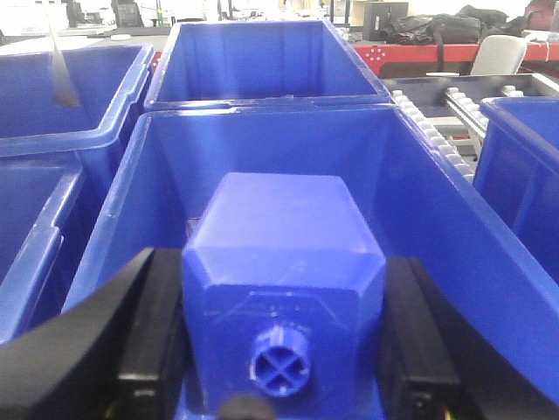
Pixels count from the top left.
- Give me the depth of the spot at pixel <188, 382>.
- 9.6 cm
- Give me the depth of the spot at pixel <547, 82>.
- 105.2 cm
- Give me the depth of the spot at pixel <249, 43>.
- 97.6 cm
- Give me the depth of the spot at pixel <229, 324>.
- 8.2 cm
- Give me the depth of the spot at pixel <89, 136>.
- 46.1 cm
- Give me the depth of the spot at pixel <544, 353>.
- 30.3 cm
